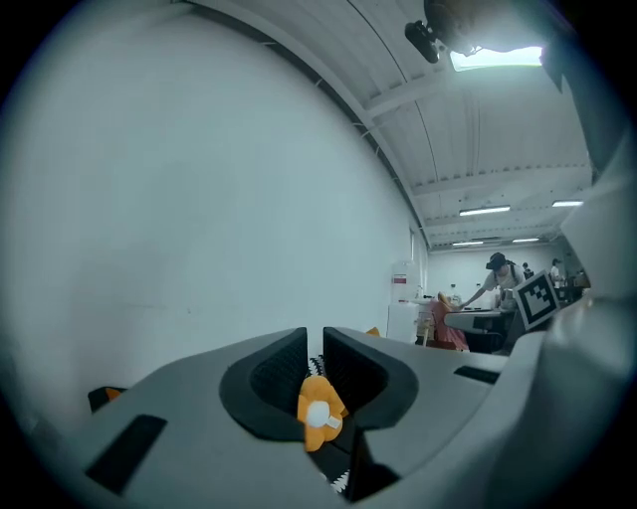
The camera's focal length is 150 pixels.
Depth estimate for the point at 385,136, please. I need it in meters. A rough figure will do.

1.44 meters

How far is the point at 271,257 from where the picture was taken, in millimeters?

550 millimeters

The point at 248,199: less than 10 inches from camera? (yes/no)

no

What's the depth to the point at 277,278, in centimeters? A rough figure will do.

56 centimeters

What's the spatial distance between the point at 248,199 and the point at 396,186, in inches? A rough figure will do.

97 inches

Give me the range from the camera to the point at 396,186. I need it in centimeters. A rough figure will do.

215 centimeters

